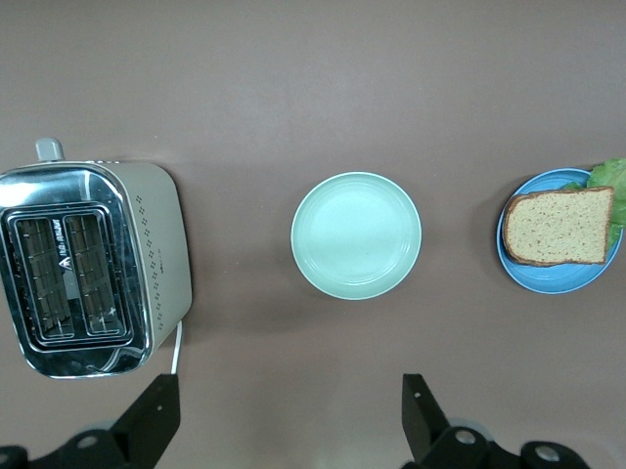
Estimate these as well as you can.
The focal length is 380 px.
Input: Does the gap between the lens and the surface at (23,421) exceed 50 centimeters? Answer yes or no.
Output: Yes
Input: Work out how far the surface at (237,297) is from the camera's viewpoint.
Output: Approximately 61.5 centimeters
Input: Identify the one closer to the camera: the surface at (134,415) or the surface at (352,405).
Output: The surface at (134,415)
